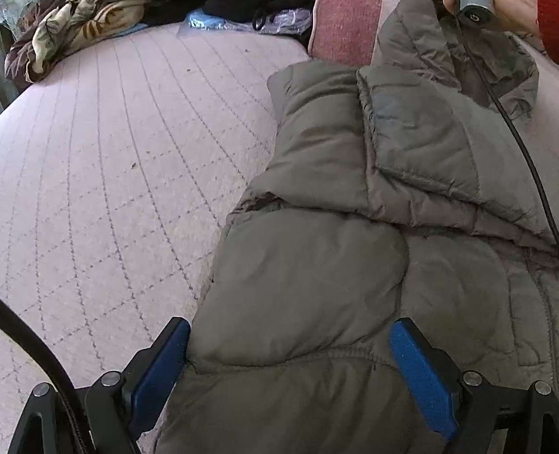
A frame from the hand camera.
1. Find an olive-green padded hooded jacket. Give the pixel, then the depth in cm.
[383, 258], 14.6cm
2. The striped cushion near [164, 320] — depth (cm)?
I don't see any striped cushion in this image.
